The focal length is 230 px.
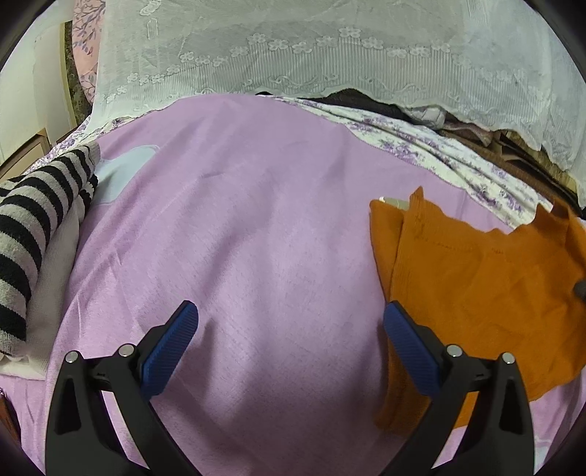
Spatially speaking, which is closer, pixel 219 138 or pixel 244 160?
pixel 244 160

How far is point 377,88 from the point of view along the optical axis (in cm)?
42.6

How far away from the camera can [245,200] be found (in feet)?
0.657

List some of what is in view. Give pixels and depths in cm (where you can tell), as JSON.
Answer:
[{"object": "white lace cover", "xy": [311, 55]}, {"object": "orange knit garment", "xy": [476, 278], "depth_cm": 13.7}, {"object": "black-and-grey striped garment", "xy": [33, 234]}, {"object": "pink sheet", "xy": [256, 238], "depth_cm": 17.4}]

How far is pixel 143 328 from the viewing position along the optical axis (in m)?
0.108

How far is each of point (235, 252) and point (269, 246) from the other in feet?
0.085

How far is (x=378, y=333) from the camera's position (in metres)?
0.127

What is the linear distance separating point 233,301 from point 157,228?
96 mm

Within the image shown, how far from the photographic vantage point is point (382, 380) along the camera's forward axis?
10.6 centimetres

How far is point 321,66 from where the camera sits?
1.406 ft

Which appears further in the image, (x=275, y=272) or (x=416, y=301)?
(x=275, y=272)

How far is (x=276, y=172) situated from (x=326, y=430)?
0.764 ft

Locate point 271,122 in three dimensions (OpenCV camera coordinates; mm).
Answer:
(-31, -194, 332)

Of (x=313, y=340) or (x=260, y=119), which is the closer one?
(x=313, y=340)

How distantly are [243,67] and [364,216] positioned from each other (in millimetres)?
547

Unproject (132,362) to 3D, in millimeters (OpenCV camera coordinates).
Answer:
(-56, 42, 56)

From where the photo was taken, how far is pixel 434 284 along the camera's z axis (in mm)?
136

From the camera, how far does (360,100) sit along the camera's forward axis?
0.462 meters
